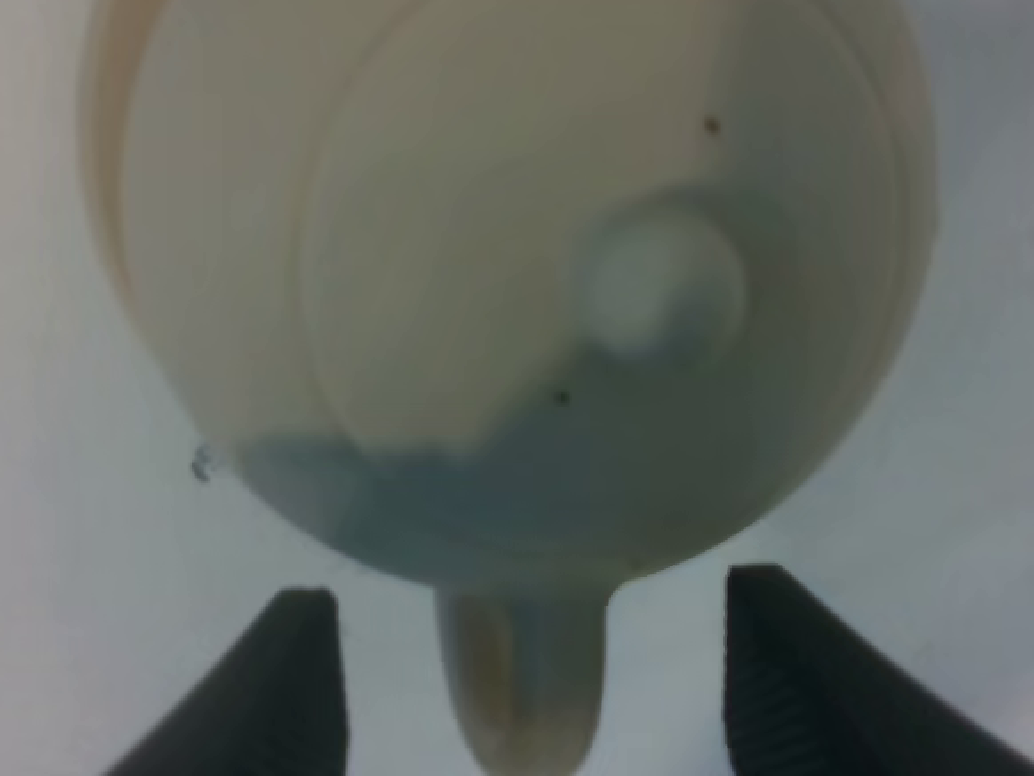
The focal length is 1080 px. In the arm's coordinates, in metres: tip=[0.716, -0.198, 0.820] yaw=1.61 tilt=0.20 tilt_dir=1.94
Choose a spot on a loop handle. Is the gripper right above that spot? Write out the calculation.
Loop handle: at (521, 705)
Where the gripper would land: (439, 474)
Offset right in the picture ≈ 0.015 m
Offset up in the picture ≈ -0.047 m
Picture right, in the arm's axes = (cos(yaw), sin(yaw)) = (cos(1.61), sin(1.61)) = (-0.039, 0.999)
Picture up, in the arm's axes = (-sin(yaw), cos(yaw)) = (-0.999, -0.039)
Move = offset right · picture right + offset up · picture up = 0.015 · (-0.039, 0.999) + (-0.047) · (-0.999, -0.039) = (0.046, 0.017) m
Target = tip + move = (0.716, -0.198) + (0.046, 0.017) = (0.762, -0.181) m
Length of the move = √(0.046² + 0.017²) = 0.049 m
Lined up (within 0.02 m)? 0.049 ≥ 0.02, so no
